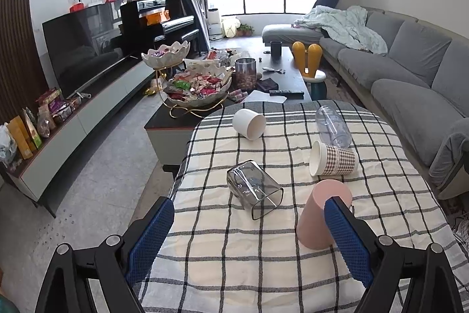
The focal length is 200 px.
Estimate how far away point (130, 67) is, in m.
1.724
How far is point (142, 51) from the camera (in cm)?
204.7
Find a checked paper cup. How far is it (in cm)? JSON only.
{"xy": [333, 158], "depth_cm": 37.1}
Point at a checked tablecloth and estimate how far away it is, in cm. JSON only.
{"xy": [238, 270], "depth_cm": 27.1}
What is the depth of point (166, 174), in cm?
110.3
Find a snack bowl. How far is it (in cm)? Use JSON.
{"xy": [198, 87], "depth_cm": 78.5}
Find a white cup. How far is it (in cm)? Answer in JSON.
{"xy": [250, 124], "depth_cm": 47.4}
